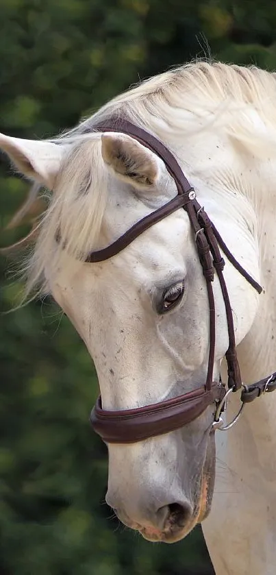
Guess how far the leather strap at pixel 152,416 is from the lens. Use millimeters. It's roughly 1657 mm from the lens.
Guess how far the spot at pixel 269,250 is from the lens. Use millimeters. It's roughly 1853 mm from the lens.
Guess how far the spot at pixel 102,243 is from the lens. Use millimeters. It's roughly 1688 mm from the lens.
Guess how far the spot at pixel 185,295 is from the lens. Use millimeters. It's roughly 1698 mm from the lens.
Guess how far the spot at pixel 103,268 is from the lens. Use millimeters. It's roughly 1679 mm from the lens.
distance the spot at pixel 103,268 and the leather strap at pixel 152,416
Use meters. My estimate is 0.226 m.
